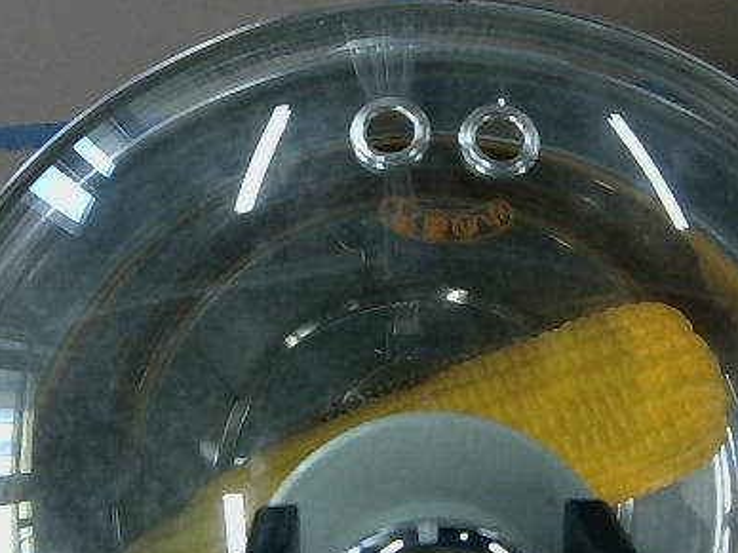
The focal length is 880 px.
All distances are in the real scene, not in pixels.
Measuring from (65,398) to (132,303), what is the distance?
0.03 m

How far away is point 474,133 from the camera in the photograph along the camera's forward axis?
0.768ft

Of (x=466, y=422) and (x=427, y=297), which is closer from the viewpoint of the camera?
(x=466, y=422)

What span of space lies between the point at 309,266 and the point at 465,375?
0.06 m

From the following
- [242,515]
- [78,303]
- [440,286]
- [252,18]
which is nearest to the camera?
[78,303]

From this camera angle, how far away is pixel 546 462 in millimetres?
164

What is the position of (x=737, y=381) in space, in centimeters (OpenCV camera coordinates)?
(9.9, 2.8, 23.7)

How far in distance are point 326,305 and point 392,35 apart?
0.329 ft

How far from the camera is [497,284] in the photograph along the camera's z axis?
28.2cm

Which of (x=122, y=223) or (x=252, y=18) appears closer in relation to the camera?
(x=122, y=223)

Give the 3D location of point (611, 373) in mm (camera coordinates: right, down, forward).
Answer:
(64, 25, 233)

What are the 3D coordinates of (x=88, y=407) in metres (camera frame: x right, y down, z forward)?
(-0.078, 0.036, 0.248)

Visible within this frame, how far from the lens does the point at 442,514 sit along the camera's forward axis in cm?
15.8

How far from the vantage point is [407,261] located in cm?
27.9

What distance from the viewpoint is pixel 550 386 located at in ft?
0.77

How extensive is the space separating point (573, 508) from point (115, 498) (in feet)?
0.51

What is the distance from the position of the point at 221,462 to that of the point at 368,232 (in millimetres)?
84

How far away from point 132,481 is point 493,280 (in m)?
0.13

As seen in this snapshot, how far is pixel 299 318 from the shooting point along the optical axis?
285mm

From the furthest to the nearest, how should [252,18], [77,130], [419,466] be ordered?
1. [252,18]
2. [77,130]
3. [419,466]

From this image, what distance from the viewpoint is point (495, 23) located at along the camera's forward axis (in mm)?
213

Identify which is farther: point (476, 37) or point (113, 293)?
point (113, 293)

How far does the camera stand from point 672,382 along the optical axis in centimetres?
23.1
